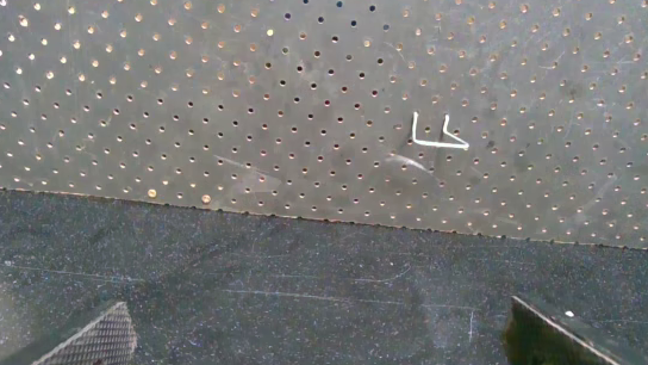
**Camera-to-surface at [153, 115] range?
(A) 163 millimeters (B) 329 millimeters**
(B) 329 millimeters

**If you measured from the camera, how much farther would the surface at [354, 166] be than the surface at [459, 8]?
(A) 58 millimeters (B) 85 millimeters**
(A) 58 millimeters

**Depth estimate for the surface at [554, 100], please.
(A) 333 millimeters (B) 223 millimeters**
(A) 333 millimeters

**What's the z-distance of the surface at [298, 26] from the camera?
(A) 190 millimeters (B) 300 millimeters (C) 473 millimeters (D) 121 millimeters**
(B) 300 millimeters

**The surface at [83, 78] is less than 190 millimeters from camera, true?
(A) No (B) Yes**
(A) No

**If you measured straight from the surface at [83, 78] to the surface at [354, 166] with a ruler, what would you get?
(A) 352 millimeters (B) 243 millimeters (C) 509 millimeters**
(B) 243 millimeters

